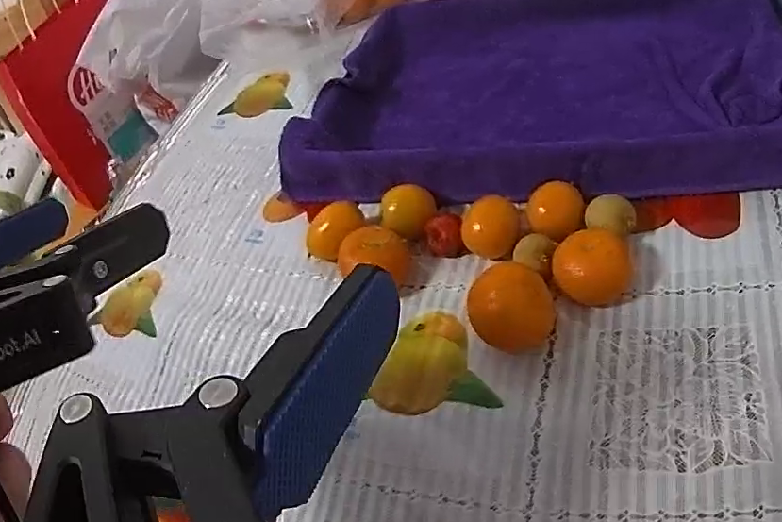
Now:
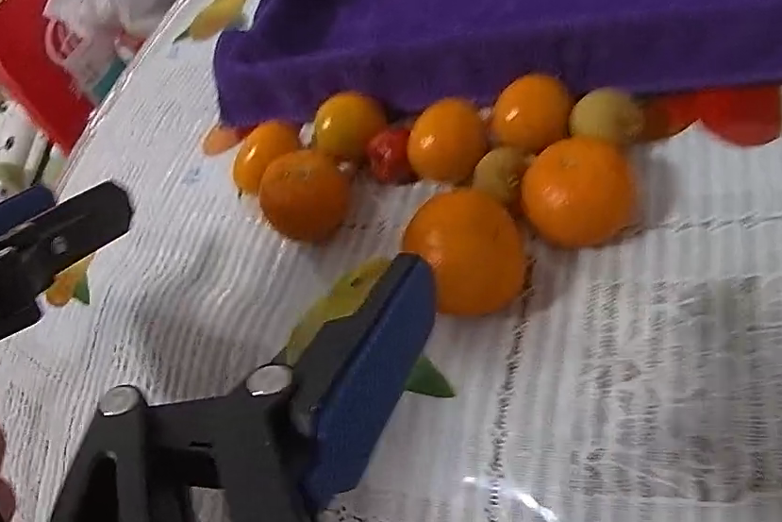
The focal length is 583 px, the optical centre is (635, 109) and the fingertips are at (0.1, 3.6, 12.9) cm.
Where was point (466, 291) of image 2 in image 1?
[511, 334]
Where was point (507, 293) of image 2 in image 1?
[539, 336]
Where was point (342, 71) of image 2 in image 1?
[402, 167]
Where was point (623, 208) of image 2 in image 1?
[623, 279]
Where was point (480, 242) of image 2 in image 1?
[525, 298]
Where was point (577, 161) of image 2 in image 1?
[592, 245]
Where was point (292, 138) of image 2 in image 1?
[358, 215]
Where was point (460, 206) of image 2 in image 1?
[511, 274]
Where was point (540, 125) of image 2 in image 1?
[563, 219]
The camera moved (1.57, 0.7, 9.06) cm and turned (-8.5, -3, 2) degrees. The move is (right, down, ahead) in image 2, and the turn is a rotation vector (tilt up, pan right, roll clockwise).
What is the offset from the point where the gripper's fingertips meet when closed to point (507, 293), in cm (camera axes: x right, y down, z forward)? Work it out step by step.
In image 1: (539, 336)
Lens distortion: large, but it has little effect on this depth
With the camera's turn undone = (539, 336) rotated by (8.5, 3, -2) degrees = (580, 243)
Shift in x = 580 − 507 = 73 px
Pixels from centre = 580 − 635 = -55 px
Depth = (focal length × move right − pixels from centre × move ahead) ÷ shift = (583 × 1.57 − (-55) × 9.06) ÷ 73 = (915.31 − (-498.3)) ÷ 73 = 1413.61 ÷ 73 = 19.4 cm
Right of the camera ≈ -4.5 cm
Down from the camera ≈ 6.4 cm
Offset = (right, down, depth) − fingertips = (-4.5, 6.4, 19.4) − (0.1, 3.6, 12.9) = (-4.6, 2.8, 6.5) cm
Would the fingertips close on that exact spot? no
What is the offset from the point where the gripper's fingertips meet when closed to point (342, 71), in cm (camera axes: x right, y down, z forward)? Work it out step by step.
In image 1: (402, 167)
Lens distortion: too large to triangulate
Depth ≈ 25.4 cm
Right of the camera ≈ -14.1 cm
Down from the camera ≈ -1.8 cm
Offset = (right, down, depth) − fingertips = (-14.1, -1.8, 25.4) − (0.1, 3.6, 12.9) = (-14.2, -5.4, 12.5) cm
Would the fingertips close on that exact spot? no
